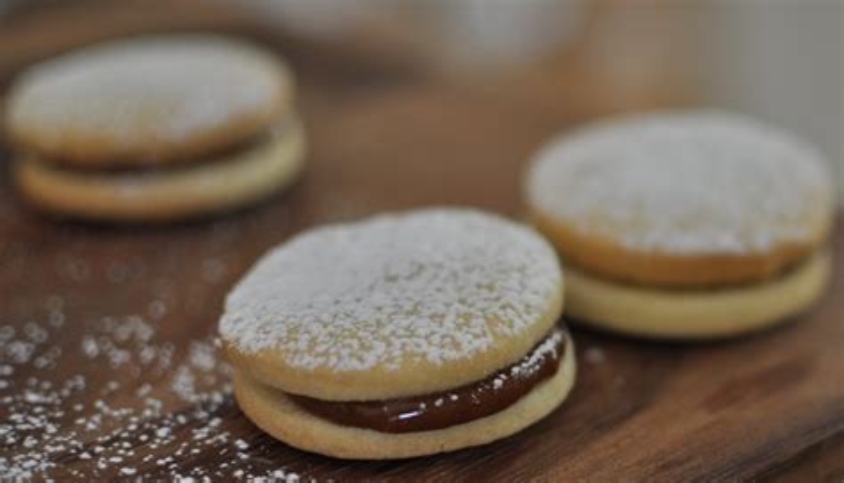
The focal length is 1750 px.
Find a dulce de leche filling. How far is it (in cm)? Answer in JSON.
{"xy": [447, 400], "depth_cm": 25.9}
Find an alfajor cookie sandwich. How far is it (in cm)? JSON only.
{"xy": [401, 334], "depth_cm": 26.0}
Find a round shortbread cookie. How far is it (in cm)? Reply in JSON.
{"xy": [396, 444], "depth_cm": 25.9}
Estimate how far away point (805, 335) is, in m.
0.30
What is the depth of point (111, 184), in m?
0.34
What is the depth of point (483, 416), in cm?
26.2
